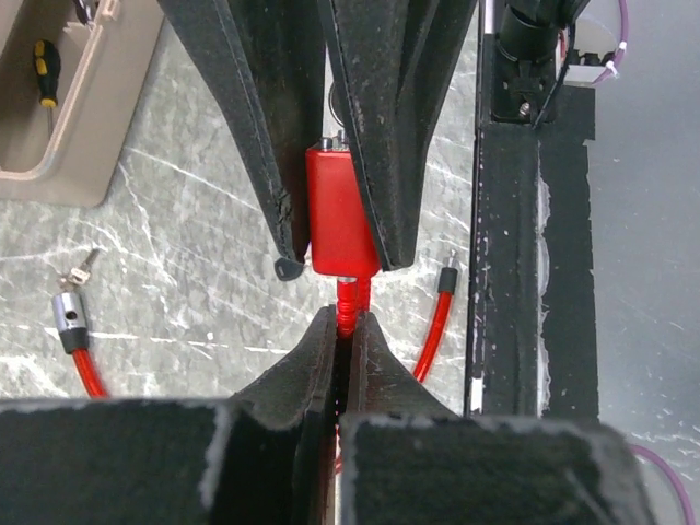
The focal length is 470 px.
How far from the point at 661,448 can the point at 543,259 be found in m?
0.201

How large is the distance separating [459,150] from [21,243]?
1.615 feet

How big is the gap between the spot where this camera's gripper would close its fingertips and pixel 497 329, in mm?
341

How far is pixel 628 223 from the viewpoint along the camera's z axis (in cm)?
46.9

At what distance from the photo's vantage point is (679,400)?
1.377 feet

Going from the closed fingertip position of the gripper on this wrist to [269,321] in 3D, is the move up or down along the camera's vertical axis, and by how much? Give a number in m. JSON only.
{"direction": "down", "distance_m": 0.041}

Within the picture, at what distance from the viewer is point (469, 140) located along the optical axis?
0.515 metres

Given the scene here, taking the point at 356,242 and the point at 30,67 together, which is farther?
the point at 30,67

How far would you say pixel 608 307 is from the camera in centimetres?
44.8

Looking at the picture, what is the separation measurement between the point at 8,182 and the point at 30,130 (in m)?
0.155

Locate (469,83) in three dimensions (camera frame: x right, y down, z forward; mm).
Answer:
(137, -204, 534)

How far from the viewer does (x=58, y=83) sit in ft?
1.872

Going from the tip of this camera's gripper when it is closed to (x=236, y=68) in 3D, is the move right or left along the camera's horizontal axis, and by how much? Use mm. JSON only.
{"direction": "left", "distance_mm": 21}

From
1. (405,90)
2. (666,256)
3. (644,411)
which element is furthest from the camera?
(666,256)

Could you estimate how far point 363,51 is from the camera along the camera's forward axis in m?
0.079

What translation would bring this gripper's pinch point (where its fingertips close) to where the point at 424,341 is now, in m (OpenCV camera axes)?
(0.073, 0.059, 0.311)

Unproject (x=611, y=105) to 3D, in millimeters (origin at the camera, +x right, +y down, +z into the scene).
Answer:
(290, -174, 507)

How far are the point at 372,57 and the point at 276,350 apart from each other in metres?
0.419

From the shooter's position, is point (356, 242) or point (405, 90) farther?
point (356, 242)

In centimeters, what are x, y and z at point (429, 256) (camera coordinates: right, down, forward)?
(8.2, -0.6, 48.3)

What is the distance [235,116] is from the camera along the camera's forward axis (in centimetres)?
9.3

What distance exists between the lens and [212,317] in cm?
48.7

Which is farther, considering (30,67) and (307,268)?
(30,67)

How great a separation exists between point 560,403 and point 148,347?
40.6cm

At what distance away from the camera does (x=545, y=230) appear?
0.475 meters

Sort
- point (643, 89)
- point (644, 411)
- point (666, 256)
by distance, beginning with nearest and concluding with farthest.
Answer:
point (644, 411)
point (666, 256)
point (643, 89)

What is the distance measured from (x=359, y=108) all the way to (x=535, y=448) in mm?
67
